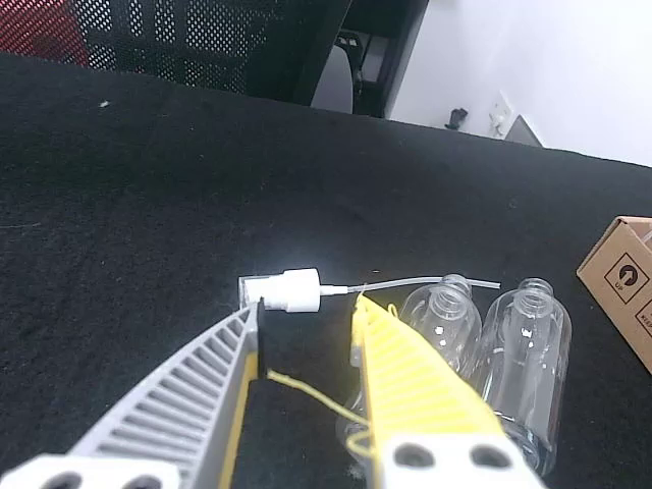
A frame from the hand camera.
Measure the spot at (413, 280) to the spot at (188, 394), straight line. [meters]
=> 0.220
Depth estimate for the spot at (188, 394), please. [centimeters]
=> 9.0
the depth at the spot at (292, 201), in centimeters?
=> 32.5
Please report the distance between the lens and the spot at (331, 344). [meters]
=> 0.246
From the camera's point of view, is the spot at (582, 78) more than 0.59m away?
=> Yes
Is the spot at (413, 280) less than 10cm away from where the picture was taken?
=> No
